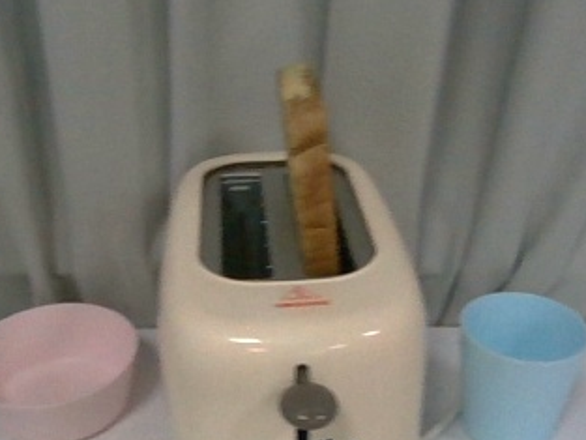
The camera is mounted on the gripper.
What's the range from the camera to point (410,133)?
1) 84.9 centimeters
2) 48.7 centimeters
2
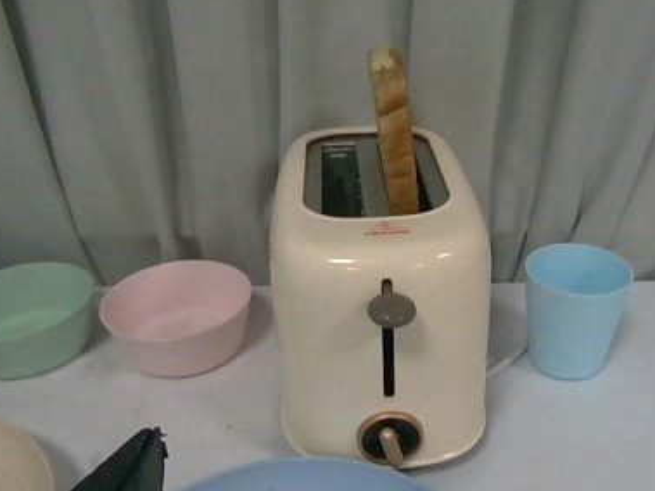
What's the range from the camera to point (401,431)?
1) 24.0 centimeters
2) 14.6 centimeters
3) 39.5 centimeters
3
